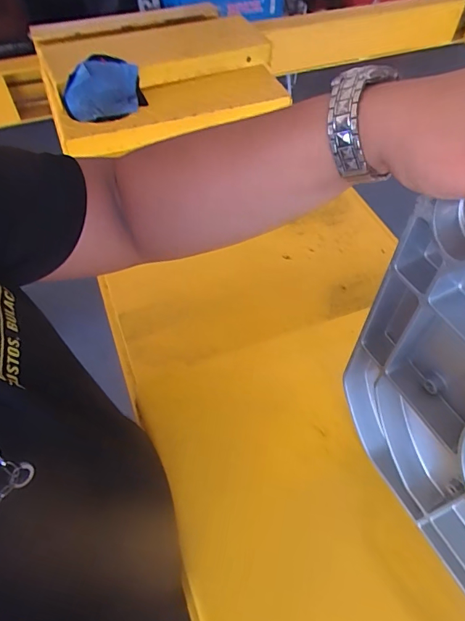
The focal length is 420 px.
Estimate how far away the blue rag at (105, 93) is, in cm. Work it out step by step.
Endpoints: (63, 90), (139, 90)
Physical size: about 16.1 cm
Size in pixels = 139 - 63 = 76 px
Distance = focal length * physical size / size in pixels = 420 * 16.1 / 76 = 89.0 cm
